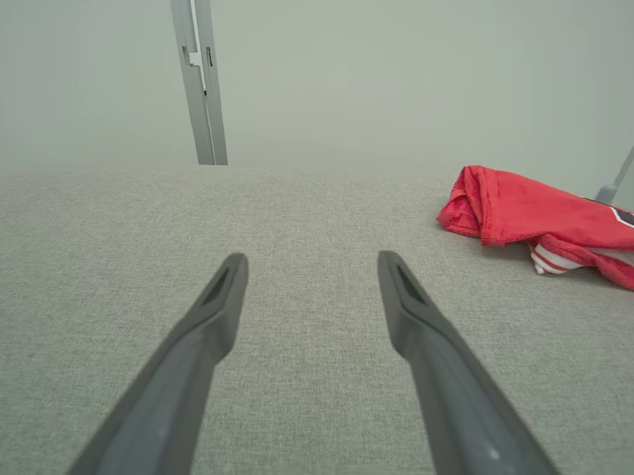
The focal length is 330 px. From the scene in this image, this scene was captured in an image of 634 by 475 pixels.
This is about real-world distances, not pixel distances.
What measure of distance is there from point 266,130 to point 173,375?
734 millimetres

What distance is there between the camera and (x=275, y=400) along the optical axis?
7.33 inches

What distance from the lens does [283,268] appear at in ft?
0.885

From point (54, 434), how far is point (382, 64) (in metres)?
0.733

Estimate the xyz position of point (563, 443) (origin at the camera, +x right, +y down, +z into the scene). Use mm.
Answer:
(133, 111, 177)

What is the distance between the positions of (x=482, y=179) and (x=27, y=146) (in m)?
1.007

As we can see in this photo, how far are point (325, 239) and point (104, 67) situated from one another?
2.279 feet

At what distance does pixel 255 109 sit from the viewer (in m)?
0.717

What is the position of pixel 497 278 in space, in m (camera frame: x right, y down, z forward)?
(0.150, 0.034, 0.278)

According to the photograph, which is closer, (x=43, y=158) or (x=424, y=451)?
(x=424, y=451)

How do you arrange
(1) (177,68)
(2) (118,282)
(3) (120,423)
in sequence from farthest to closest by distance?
(1) (177,68) > (2) (118,282) > (3) (120,423)

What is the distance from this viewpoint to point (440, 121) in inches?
28.53

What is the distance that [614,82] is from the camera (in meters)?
0.672

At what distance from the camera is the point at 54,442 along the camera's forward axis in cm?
16.1

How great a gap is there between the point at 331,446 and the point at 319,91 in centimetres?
67.3

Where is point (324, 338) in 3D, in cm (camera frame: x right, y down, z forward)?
(0.5, 6.7, 21.9)

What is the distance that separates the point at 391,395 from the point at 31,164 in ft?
3.353

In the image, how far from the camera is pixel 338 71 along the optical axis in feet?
2.208

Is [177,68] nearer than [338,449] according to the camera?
No

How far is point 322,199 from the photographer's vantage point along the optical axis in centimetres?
37.4

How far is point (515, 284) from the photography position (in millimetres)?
274

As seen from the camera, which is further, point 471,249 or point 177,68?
point 177,68

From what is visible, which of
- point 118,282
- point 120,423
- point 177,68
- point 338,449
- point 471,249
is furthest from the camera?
point 177,68
